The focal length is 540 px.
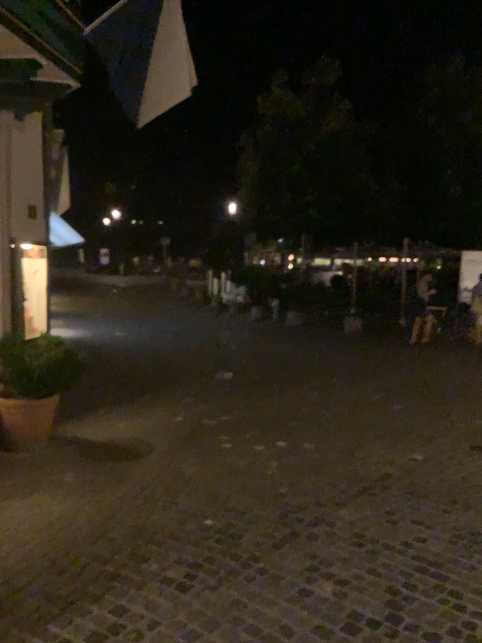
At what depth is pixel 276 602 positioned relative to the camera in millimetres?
2658

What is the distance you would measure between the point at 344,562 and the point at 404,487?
132 centimetres

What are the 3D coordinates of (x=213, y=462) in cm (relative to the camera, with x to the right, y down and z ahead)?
(-23, 126, 464)

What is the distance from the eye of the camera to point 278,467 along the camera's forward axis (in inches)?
179

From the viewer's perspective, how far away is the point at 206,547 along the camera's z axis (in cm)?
317

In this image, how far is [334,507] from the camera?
3.79 metres

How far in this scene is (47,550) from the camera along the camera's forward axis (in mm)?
3113

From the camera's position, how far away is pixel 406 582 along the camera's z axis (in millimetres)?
2881

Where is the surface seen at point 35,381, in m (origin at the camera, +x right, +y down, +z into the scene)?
(-1.76, 0.58, 4.66)

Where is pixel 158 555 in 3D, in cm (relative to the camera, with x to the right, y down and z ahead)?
(-47, 137, 308)

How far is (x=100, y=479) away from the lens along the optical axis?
4188 millimetres

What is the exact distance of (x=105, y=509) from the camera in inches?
144

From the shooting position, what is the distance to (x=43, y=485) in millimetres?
4051

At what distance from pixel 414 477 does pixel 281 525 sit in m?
1.47
